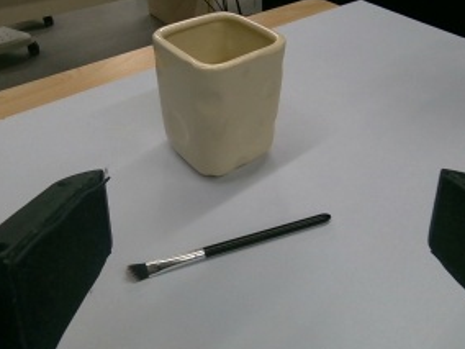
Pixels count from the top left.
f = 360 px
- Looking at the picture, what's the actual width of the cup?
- 9.5 cm
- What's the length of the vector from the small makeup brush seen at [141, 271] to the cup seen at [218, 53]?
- 19.2 cm
